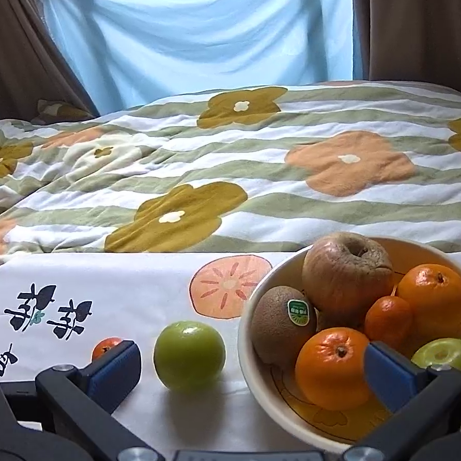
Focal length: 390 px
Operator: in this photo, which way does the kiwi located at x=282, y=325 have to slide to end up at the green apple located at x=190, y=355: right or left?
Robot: Left.
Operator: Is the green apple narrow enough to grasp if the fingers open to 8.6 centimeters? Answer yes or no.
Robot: Yes.
